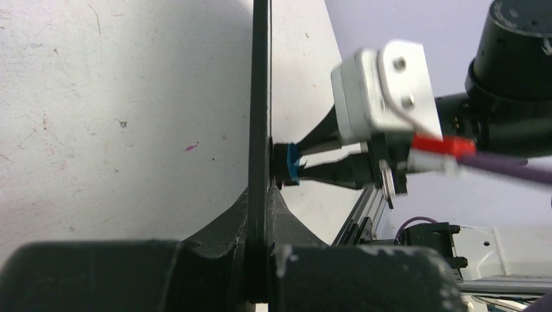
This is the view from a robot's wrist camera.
Looking through the camera, the surface at 149,161 is about 19.0 cm away.
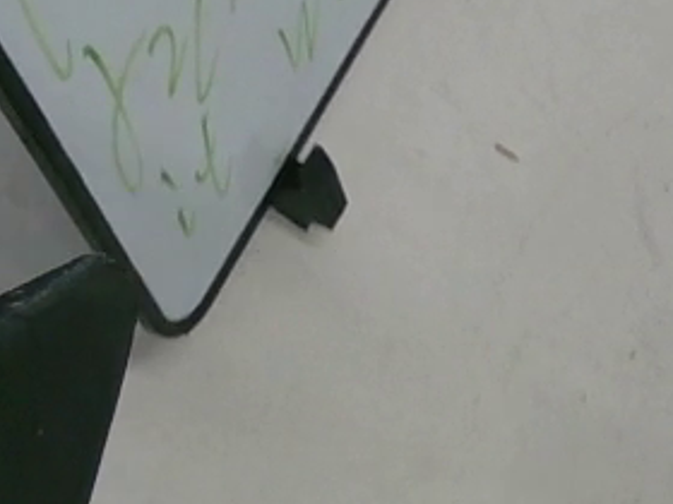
Looking through the camera, the surface at 590,370 is about 41.7 cm away.
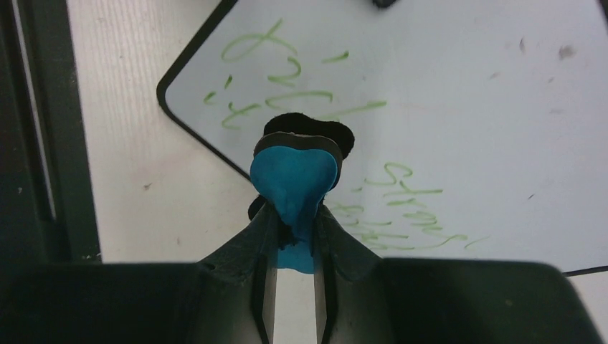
Looking through the camera, the surface at 584,274 is about 37.7 cm away.
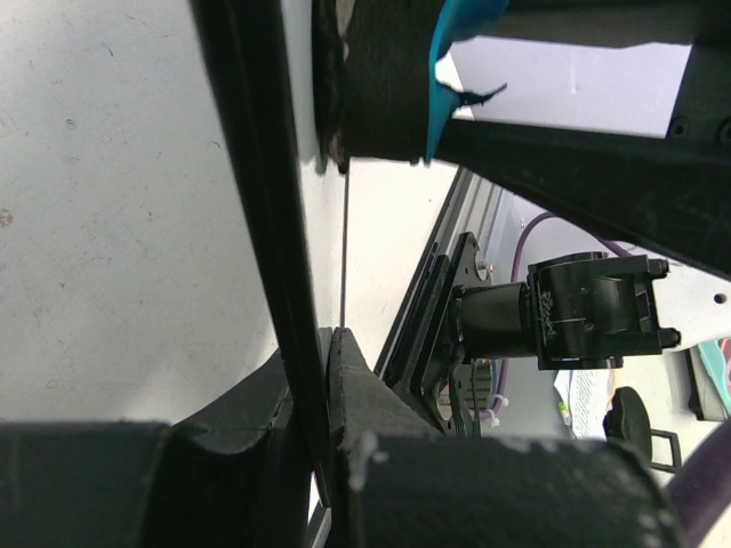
Looking through the camera, the surface at 620,144 is about 7.8 cm away.
